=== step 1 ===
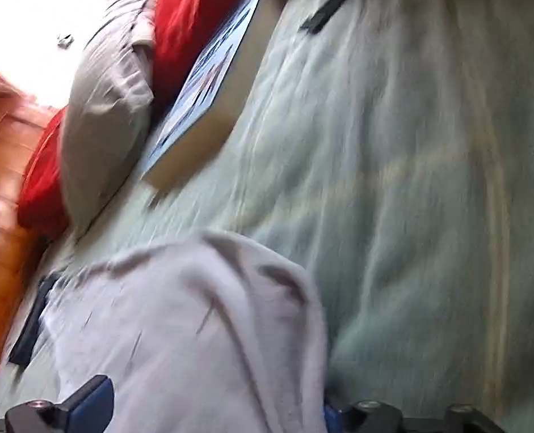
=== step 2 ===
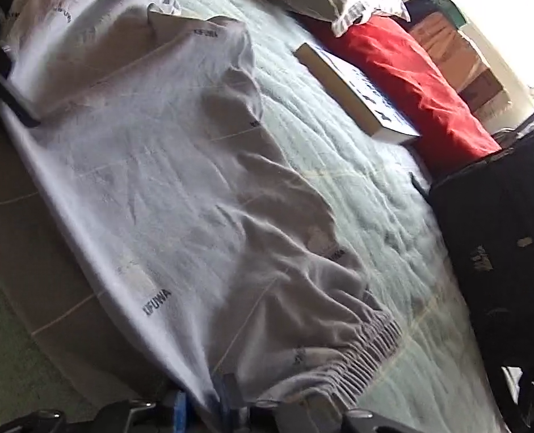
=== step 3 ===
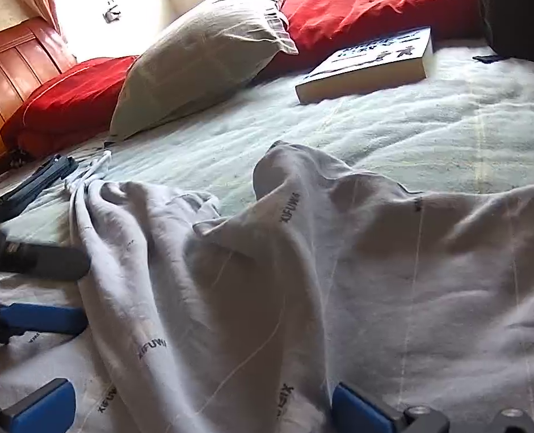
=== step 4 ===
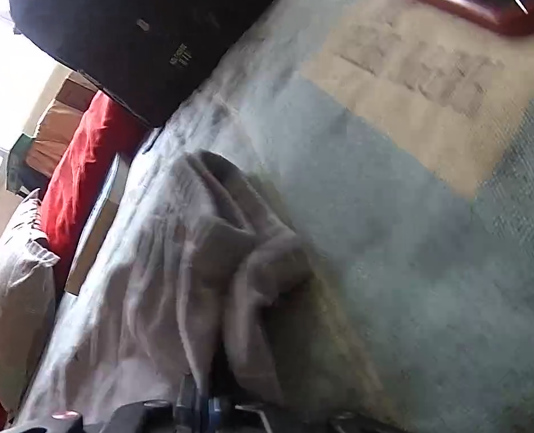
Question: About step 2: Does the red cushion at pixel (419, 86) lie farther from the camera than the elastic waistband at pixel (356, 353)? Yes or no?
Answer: Yes

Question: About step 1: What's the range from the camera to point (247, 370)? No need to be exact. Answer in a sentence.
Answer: I'd estimate 163 mm.

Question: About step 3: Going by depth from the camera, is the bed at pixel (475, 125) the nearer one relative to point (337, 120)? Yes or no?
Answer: Yes

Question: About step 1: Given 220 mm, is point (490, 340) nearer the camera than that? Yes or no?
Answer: Yes

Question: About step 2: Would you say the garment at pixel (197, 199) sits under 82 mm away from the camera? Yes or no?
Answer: No

